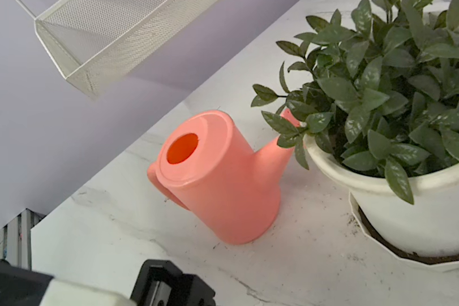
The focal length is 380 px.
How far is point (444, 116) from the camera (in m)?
0.240
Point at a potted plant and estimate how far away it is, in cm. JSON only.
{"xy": [411, 107], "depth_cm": 25.3}
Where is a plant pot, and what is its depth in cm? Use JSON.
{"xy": [452, 216], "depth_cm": 27.9}
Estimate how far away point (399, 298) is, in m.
0.335
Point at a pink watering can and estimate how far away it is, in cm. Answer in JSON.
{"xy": [222, 178], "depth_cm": 37.3}
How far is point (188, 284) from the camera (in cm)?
19.6
